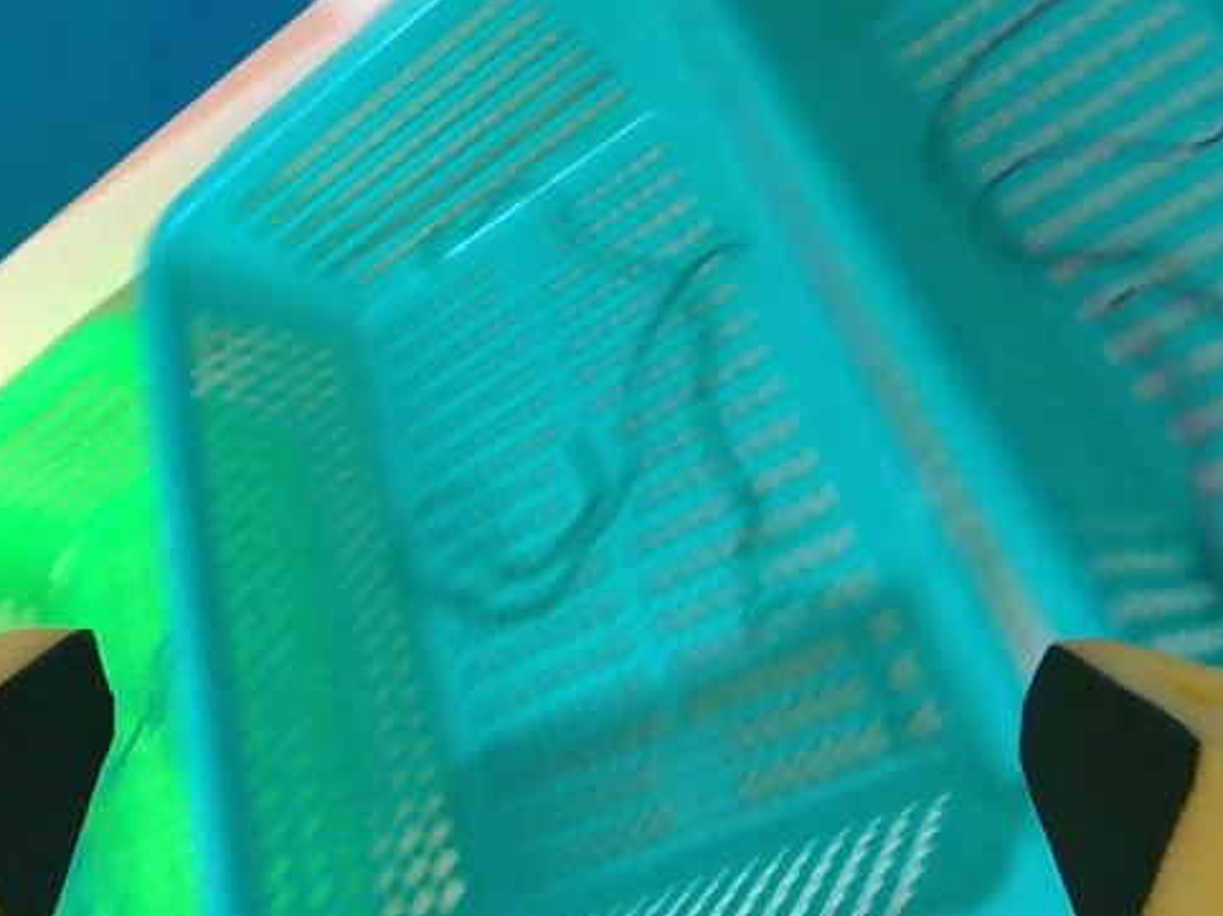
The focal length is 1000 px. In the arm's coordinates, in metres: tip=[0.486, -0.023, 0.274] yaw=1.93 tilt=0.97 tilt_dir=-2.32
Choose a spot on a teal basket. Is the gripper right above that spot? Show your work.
Teal basket: pixel (610, 643)
Where the gripper would land: (951, 696)
Offset right in the picture ≈ -0.145 m
Offset up in the picture ≈ 0.019 m
Picture right, in the arm's axes = (cos(yaw), sin(yaw)) = (cos(1.93), sin(1.93)) = (-0.352, 0.936)
Picture up, in the arm's axes = (-sin(yaw), cos(yaw)) = (-0.936, -0.352)
Move = offset right × picture right + offset up × picture up = -0.145 × (-0.352, 0.936) + 0.019 × (-0.936, -0.352) = (0.033, -0.142) m
New position = tip + move = (0.486, -0.023) + (0.033, -0.142) = (0.519, -0.165) m
Distance to move = √(0.033² + (-0.142)²) = 0.146 m
Lined up (within 0.02 m)? 0.146 ≥ 0.02, so no
